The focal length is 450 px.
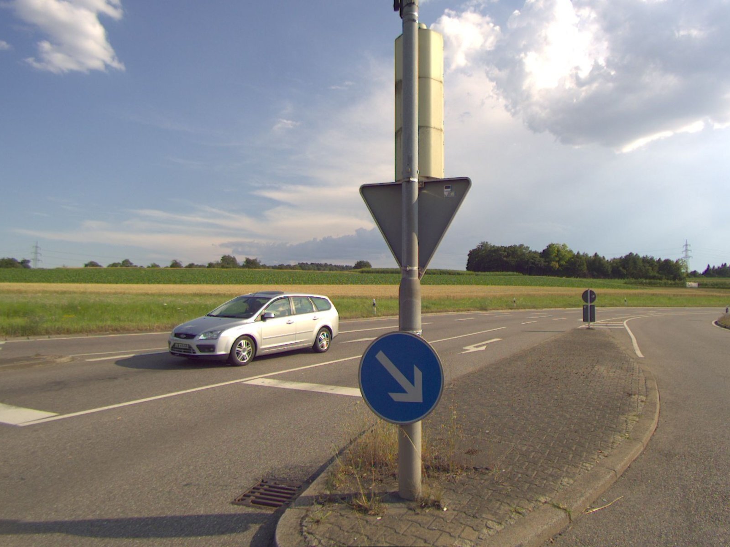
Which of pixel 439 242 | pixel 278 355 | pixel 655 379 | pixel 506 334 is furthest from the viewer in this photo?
pixel 506 334

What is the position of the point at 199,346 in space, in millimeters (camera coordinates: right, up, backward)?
(-3260, -1387, -9065)

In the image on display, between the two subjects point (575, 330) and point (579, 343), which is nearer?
point (579, 343)

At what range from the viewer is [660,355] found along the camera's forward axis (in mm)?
10922

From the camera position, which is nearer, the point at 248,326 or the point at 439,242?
the point at 439,242

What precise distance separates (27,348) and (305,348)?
21.7 ft

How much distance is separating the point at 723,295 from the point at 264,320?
77157mm

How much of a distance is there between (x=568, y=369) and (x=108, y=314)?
1605 centimetres

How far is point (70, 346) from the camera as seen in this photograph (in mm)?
11697

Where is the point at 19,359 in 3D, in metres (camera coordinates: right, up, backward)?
(-6.56, -1.57, -8.87)

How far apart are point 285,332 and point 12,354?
6.00 metres

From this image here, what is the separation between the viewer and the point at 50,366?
8.89 metres

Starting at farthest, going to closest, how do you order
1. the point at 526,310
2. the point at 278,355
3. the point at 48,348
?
the point at 526,310 → the point at 48,348 → the point at 278,355

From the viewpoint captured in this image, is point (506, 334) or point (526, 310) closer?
point (506, 334)

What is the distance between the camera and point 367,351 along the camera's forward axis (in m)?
11.4

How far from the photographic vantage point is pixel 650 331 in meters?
18.3

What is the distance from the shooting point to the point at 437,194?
323 cm

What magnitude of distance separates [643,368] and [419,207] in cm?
745

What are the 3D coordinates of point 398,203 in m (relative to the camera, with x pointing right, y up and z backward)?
(0.25, 0.50, -3.33)

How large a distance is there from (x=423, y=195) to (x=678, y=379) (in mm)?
7361

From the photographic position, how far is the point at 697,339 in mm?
15159

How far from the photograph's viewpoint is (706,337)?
16.0 meters

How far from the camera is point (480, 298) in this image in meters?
41.8
